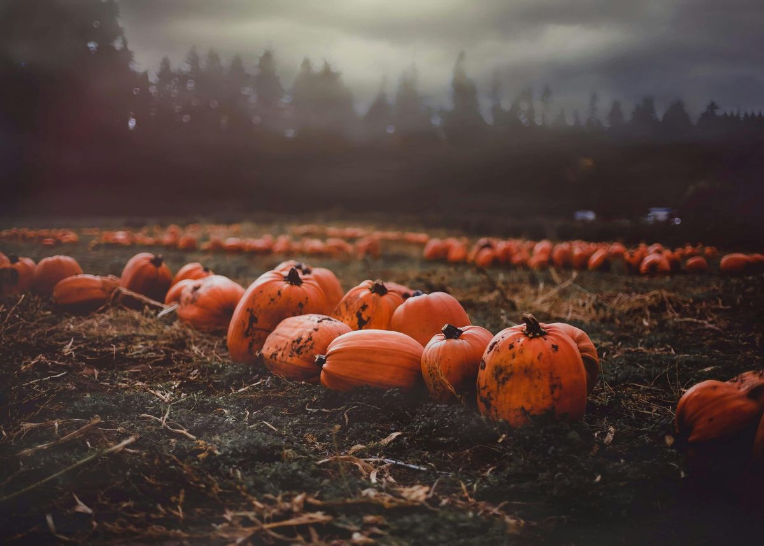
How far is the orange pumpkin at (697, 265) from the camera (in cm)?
552.0
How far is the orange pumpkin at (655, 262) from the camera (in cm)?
565.6
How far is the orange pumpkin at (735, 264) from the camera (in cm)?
509.4
